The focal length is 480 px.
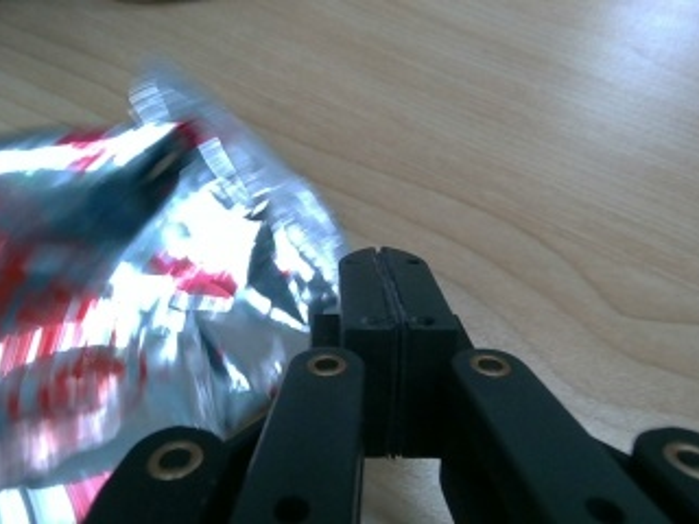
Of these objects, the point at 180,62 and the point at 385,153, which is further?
the point at 180,62

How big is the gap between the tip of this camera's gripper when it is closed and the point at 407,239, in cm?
2.3

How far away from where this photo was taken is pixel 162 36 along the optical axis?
174 mm

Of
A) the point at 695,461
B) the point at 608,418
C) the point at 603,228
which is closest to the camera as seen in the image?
the point at 695,461

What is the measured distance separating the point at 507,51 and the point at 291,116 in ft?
0.27

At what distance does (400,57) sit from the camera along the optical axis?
0.17m

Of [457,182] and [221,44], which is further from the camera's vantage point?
[221,44]

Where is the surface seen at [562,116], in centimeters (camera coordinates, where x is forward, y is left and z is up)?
(15.4, -6.9, 4.7)

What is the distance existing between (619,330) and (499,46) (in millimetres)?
111

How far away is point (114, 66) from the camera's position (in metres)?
0.17

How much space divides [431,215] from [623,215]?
0.05m

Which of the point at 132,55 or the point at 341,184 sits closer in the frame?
the point at 341,184

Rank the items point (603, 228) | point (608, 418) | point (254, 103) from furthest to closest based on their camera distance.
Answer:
point (254, 103) > point (603, 228) > point (608, 418)

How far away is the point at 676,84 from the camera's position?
0.16 m

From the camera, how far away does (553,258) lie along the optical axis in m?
0.13

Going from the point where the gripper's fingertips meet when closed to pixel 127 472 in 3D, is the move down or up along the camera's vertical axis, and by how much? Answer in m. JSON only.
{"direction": "down", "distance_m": 0.017}

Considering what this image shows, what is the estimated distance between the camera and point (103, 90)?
0.16 metres

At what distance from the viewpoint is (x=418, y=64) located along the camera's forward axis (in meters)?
0.17

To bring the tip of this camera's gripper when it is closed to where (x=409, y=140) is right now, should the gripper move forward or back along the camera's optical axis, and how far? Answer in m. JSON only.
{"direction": "forward", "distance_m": 0.035}

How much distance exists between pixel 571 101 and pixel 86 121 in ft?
0.52

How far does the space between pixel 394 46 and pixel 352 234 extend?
0.08 m

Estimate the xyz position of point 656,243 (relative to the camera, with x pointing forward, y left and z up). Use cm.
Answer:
(12.9, -8.3, 0.5)

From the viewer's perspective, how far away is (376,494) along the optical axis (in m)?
0.09

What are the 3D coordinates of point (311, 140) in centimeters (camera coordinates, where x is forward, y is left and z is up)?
(14.7, 1.2, 3.8)

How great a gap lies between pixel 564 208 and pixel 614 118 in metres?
0.04

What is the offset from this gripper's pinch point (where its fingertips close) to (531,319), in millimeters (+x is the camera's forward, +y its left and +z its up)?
(5, -39, -8)

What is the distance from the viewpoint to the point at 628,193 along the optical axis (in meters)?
0.14
